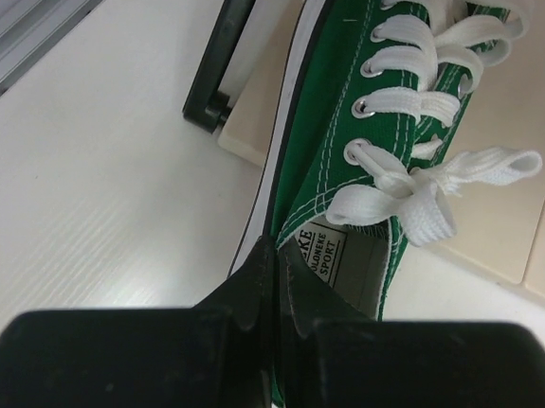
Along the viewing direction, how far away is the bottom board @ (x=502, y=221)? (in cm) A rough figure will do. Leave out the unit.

26

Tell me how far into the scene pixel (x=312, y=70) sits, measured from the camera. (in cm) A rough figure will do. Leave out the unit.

13

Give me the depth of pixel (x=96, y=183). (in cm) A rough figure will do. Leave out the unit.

22

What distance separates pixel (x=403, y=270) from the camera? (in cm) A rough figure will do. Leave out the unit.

26

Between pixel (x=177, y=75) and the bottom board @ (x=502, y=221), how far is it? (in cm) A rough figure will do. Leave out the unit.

24

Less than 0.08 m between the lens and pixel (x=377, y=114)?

No

